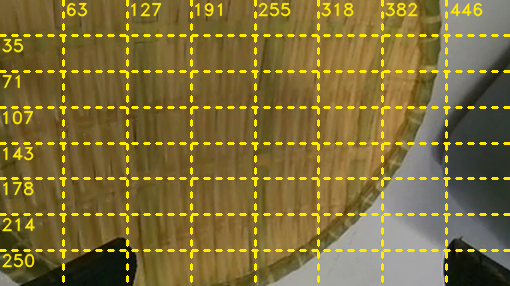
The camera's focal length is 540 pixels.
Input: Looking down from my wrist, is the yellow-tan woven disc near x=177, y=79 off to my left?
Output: yes
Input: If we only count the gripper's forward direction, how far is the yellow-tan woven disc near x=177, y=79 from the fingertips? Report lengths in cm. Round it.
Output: 6 centimeters
